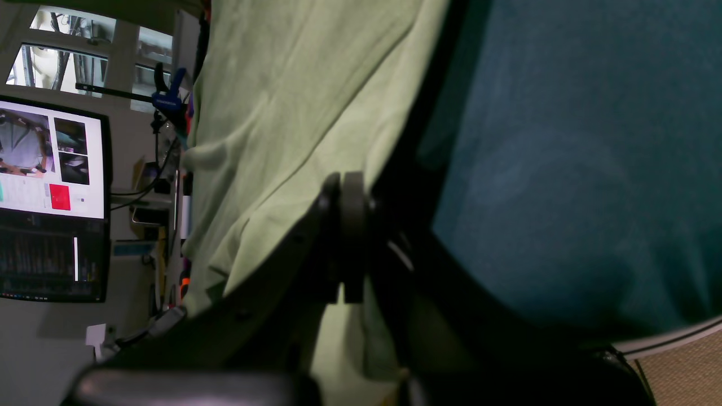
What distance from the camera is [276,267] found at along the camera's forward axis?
2.81 inches
